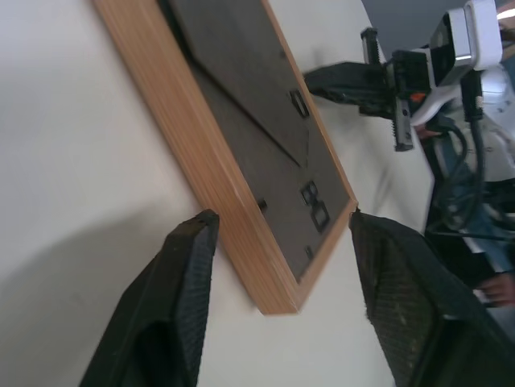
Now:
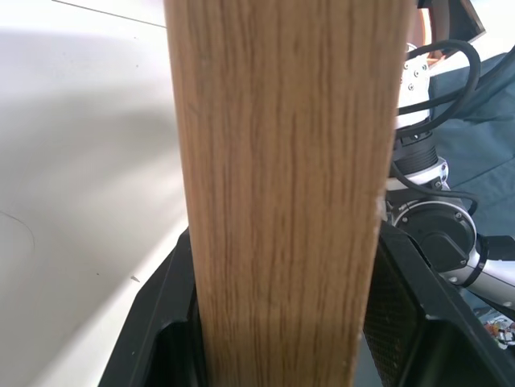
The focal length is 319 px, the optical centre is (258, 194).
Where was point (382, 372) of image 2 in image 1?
on the gripper
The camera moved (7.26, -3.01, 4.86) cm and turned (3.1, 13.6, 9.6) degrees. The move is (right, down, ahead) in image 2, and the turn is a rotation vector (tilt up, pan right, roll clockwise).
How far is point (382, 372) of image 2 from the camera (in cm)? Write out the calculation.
In image 1: it moves with the camera, so can't triangulate
Depth ≈ 7.0 cm
